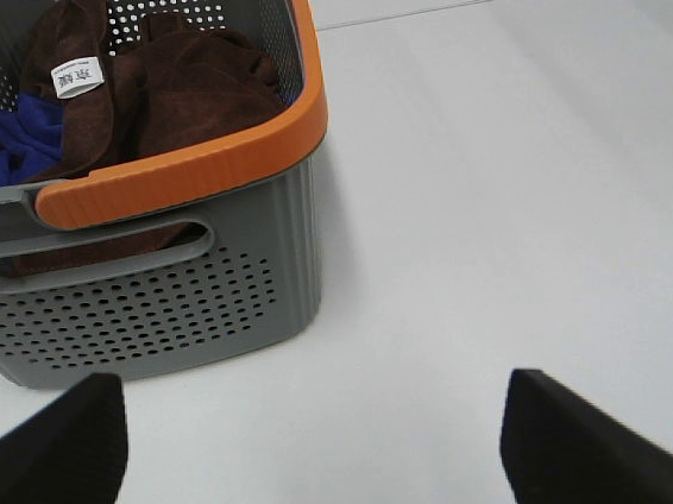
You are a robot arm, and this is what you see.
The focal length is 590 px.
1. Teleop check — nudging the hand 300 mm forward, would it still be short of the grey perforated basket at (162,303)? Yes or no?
no
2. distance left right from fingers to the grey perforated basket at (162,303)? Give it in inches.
In the left-right direction, the grey perforated basket at (162,303) is displaced from the claw by 3.3 in to the left.
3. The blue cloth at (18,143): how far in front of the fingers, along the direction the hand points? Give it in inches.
The approach depth from the fingertips to the blue cloth at (18,143) is about 14.1 in.
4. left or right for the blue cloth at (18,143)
With the gripper as reference, the blue cloth at (18,143) sits to the left.
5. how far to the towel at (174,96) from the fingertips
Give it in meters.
The towel at (174,96) sits 0.367 m from the gripper's fingertips.
